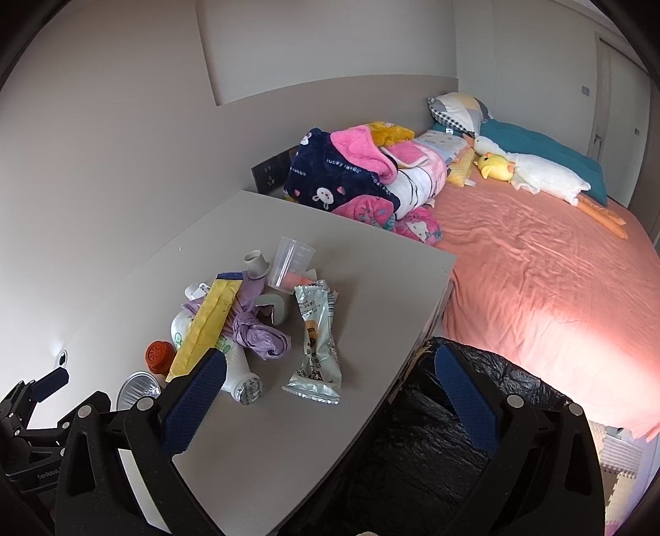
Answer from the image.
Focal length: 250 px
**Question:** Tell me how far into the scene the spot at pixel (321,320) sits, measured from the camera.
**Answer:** Approximately 26.3 centimeters.

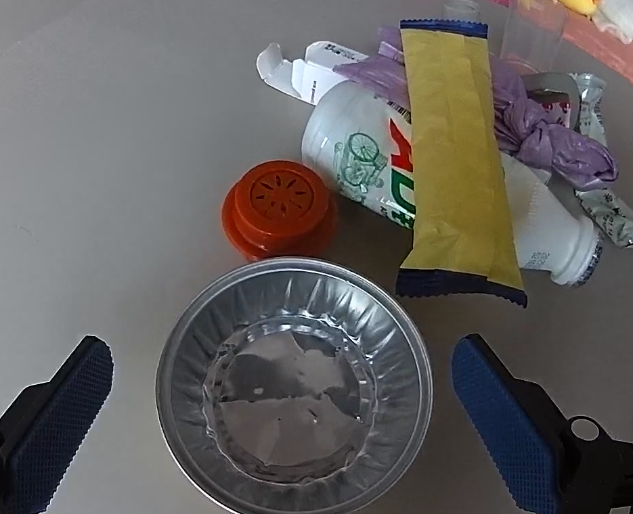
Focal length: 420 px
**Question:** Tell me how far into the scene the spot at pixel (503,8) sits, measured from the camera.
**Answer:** Approximately 32.8 centimeters.

